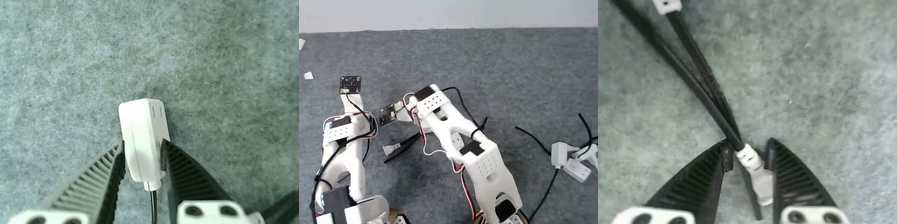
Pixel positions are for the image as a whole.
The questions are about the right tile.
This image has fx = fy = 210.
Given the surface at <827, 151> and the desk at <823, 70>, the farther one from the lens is the surface at <827, 151>.
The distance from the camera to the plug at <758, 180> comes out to 12.0 centimeters.
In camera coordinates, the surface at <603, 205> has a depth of 13.2 centimeters.
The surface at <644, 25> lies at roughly 8.9 centimeters from the camera.
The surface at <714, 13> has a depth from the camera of 9.0 centimeters.
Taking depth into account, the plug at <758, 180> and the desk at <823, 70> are 6.9 centimeters apart.
